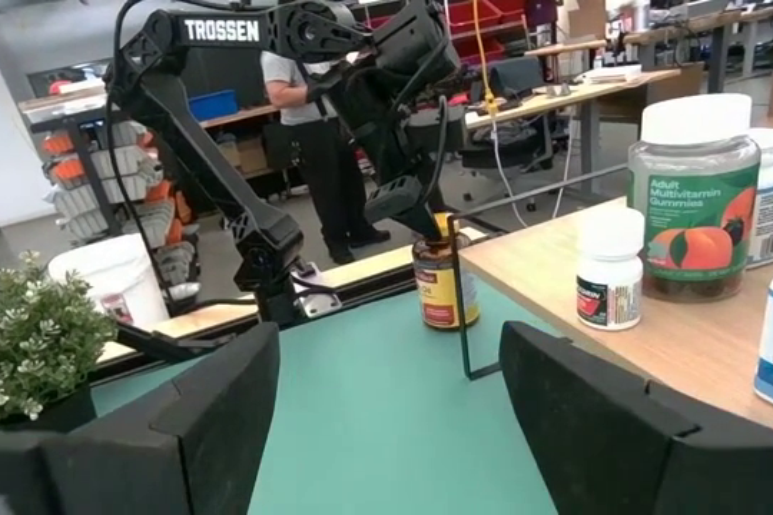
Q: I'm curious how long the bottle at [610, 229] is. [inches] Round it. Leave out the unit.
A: 3
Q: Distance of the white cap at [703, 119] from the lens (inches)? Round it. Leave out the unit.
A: 10
